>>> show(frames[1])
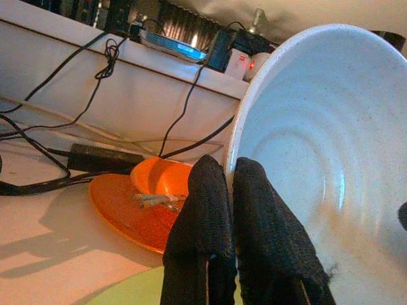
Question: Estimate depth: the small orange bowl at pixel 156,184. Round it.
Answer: 42 cm.

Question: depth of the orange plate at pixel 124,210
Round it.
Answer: 34 cm or so.

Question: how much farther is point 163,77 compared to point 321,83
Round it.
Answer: Something like 36 cm.

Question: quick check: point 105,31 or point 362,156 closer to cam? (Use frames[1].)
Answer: The nearer one is point 362,156.

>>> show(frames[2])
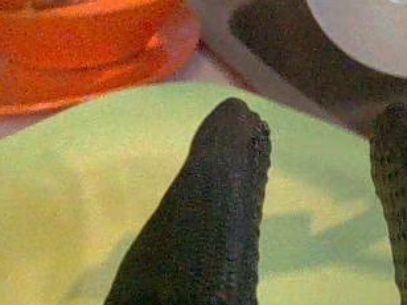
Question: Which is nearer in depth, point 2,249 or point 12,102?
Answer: Should be point 2,249.

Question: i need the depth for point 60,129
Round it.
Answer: Roughly 27 cm from the viewpoint.

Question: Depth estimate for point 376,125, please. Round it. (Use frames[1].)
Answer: I'd estimate 16 cm.

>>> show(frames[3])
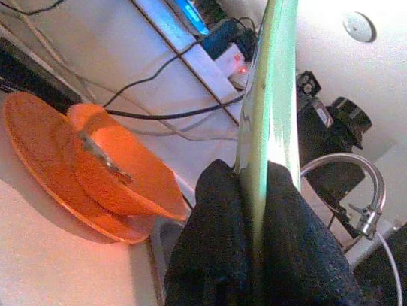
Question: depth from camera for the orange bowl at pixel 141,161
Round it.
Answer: Around 47 cm.

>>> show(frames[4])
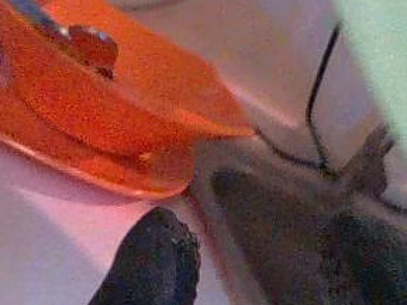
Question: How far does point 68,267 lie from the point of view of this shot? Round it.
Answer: The camera is 24 cm from point 68,267.

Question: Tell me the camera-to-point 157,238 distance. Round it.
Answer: Estimated at 9 cm.

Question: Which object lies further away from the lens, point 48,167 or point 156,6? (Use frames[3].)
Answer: Farther: point 156,6

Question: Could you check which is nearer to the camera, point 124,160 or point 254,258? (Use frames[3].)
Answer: point 254,258

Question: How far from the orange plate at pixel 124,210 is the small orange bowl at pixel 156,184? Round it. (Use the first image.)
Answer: It comes to 8 cm.

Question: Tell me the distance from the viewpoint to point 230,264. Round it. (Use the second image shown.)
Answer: 6 cm, roughly.

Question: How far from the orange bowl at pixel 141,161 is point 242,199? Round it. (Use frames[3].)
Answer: Approximately 40 cm.

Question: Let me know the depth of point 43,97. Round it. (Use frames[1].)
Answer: About 47 cm from the camera.

